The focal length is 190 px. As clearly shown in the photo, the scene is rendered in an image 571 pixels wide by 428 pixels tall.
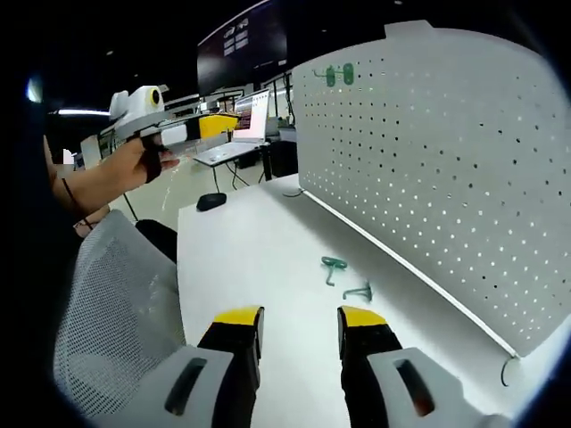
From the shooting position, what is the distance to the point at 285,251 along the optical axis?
35.3cm

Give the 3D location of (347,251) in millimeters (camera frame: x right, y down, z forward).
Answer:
(95, 62, 340)

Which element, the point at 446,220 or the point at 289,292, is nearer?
the point at 446,220

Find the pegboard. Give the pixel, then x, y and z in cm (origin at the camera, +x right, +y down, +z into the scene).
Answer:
(446, 160), at (19.2, -7.4, 17.7)

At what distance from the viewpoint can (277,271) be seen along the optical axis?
1.022 ft

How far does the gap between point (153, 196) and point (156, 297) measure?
3.94 meters

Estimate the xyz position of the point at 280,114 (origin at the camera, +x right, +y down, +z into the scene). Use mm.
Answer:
(-463, -3002, 4822)

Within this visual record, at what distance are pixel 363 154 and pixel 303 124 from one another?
212mm

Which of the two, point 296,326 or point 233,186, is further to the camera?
point 233,186

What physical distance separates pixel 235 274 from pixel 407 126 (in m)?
0.36

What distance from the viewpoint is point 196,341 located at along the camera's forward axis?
0.20 metres

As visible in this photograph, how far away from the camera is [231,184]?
9.822ft

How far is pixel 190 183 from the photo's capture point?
3316 millimetres

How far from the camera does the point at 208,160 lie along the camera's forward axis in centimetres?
65.1

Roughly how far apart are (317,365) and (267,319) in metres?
0.10

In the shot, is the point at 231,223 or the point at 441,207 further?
the point at 231,223

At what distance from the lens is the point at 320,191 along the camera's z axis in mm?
480

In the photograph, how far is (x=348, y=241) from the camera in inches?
14.41

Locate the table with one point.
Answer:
(259, 267)
